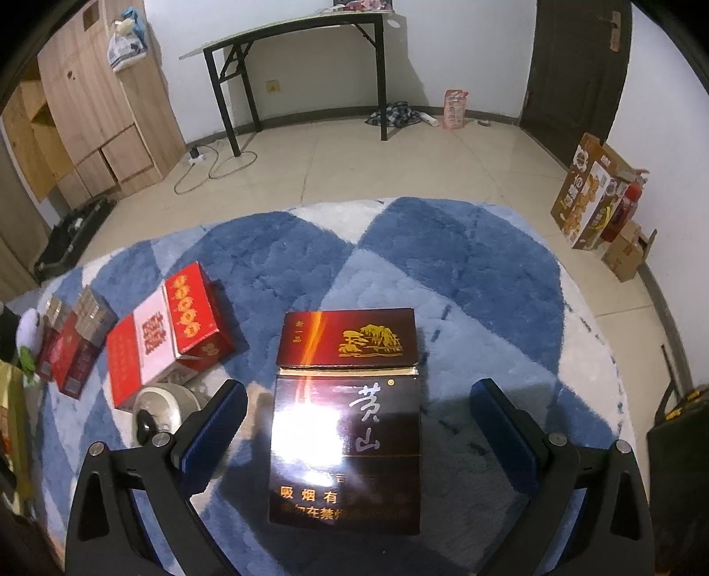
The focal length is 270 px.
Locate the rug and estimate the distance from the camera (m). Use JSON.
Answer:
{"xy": [465, 275], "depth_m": 0.159}

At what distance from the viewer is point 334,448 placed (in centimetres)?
9.6

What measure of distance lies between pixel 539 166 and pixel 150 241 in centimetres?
170.2

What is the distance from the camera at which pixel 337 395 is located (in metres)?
0.107

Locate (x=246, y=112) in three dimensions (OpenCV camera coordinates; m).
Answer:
(-0.754, -1.292, 1.422)

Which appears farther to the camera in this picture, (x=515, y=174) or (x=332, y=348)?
(x=515, y=174)

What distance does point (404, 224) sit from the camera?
18.7 centimetres

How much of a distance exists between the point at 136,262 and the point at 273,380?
209 millimetres

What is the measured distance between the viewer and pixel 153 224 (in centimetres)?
107.3

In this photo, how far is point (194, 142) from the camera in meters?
1.514

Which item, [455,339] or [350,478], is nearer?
[350,478]

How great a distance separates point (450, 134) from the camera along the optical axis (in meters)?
1.332

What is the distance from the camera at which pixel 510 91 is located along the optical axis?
4.116ft

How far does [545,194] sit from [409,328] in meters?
1.362

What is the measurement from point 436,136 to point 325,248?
151.9cm

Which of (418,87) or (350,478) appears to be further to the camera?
(418,87)

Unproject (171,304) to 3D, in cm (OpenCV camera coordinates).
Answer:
(-11.9, 0.0, 14.7)

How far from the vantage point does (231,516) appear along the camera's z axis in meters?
0.101
